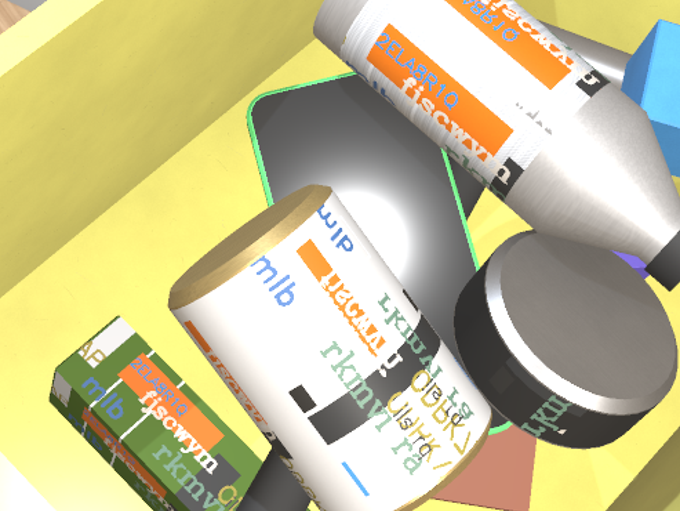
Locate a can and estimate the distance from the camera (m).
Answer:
(564, 340), 0.561 m

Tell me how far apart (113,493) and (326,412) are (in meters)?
0.200

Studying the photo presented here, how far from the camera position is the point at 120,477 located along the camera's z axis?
682 mm

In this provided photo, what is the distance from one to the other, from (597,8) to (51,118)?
0.287 meters

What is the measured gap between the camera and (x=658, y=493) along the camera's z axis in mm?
632

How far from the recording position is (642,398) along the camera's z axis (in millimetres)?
561

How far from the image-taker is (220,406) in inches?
27.77

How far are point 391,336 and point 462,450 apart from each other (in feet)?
0.157

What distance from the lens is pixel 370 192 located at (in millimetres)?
615

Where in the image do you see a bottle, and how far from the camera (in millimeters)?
(509, 101), 557 millimeters

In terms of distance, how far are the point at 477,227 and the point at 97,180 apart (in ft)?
0.675

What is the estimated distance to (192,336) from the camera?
53.0cm

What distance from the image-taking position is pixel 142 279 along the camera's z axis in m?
0.722

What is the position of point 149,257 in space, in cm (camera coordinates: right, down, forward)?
(-9.4, 0.1, 72.7)

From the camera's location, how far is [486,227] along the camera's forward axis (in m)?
0.772

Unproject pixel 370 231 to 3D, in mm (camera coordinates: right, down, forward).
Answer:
(12, -10, 611)
